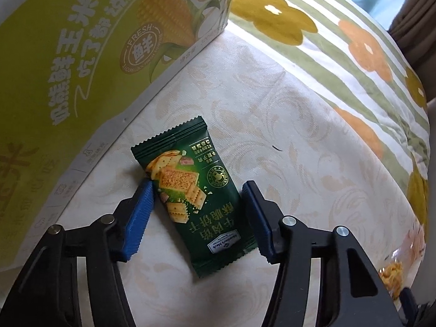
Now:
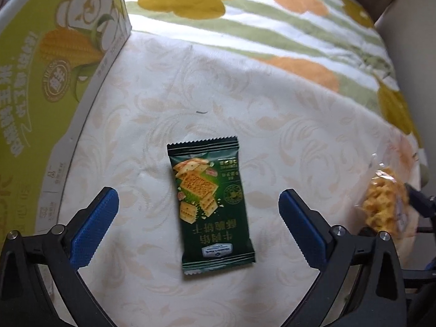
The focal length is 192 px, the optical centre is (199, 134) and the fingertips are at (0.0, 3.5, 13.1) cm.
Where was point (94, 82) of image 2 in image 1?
[173, 67]
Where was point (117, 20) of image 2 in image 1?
[221, 12]
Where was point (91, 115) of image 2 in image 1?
[155, 100]
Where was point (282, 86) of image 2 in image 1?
[352, 149]
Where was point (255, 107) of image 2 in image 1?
[325, 162]
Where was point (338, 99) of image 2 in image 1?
[389, 178]
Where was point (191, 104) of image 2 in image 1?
[270, 136]
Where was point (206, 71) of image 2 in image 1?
[292, 107]
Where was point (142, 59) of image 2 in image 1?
[231, 64]
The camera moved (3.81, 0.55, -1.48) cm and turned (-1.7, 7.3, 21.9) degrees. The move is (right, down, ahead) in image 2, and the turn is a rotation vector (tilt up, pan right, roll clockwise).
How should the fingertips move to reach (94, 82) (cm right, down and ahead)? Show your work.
Same point in image 1: (173, 67)
Lens distortion: too large to triangulate
Depth by eye ≈ 14.4 cm
Right of the camera ≈ -9.1 cm
Down from the camera ≈ -4.5 cm
Offset = (right, down, depth) - fingertips = (-9.1, -4.5, 14.4) - (0.0, 3.5, 13.1) = (-9.1, -8.0, 1.3) cm
Between the fingers? no
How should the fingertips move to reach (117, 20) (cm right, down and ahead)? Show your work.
Same point in image 1: (221, 12)
Lens distortion: too large to triangulate
Depth by eye ≈ 14.2 cm
Right of the camera ≈ -7.5 cm
Down from the camera ≈ -10.4 cm
Offset = (right, down, depth) - fingertips = (-7.5, -10.4, 14.2) - (0.0, 3.5, 13.1) = (-7.5, -13.9, 1.1) cm
Between the fingers? no
